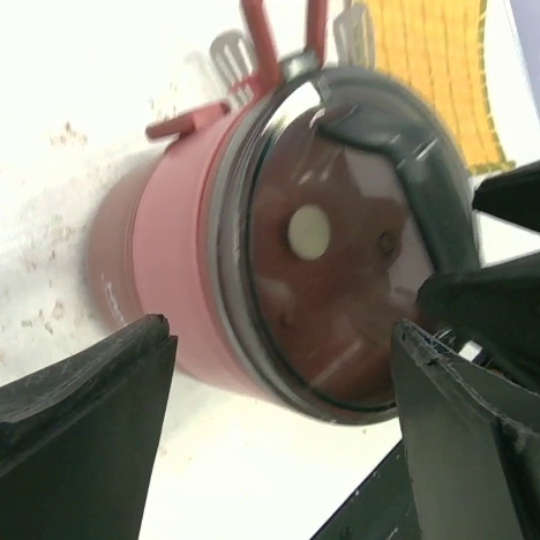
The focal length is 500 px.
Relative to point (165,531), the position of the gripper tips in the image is higher.
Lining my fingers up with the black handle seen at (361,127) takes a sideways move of 2.7 cm to the right.
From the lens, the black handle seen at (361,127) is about 17.4 cm away.
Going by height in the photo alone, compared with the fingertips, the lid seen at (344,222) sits higher.
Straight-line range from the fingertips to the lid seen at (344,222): 5.9 cm.
